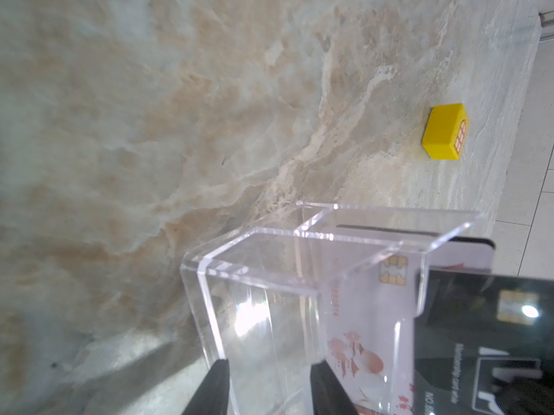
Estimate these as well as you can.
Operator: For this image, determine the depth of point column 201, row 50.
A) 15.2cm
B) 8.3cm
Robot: B)
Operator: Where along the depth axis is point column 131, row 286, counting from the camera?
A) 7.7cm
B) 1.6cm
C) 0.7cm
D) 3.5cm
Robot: A)
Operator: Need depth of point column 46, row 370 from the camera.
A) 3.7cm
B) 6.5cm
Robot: B)
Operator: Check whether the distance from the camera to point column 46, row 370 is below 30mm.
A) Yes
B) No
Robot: B)
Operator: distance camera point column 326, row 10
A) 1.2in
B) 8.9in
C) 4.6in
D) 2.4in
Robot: C)
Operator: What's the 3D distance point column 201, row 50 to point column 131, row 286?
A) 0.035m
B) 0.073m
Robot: B)
